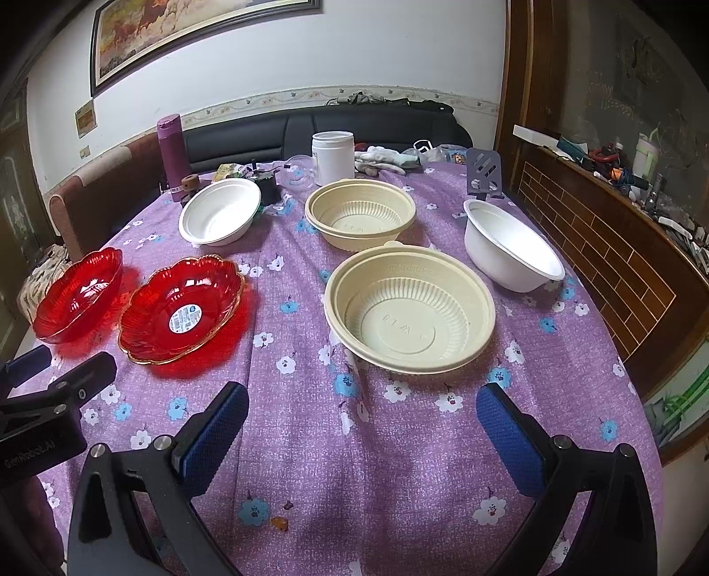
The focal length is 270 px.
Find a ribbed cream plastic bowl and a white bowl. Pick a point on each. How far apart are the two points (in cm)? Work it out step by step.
Ribbed cream plastic bowl: pixel (410, 309), depth ≈ 27.4 cm
White bowl: pixel (503, 247), depth ≈ 23.4 cm
Difference across the image ≈ 10.6 cm
Depth difference = 27.4 − 23.4 = 4.0 cm
Straight-line distance = √(difference across the image² + depth difference²) = √(10.6² + 4.0²) = 11.3 cm
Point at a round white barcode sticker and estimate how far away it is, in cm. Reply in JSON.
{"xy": [185, 318], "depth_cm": 25.7}
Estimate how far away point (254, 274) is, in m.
0.310
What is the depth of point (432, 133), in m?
1.284
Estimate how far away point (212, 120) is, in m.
1.293
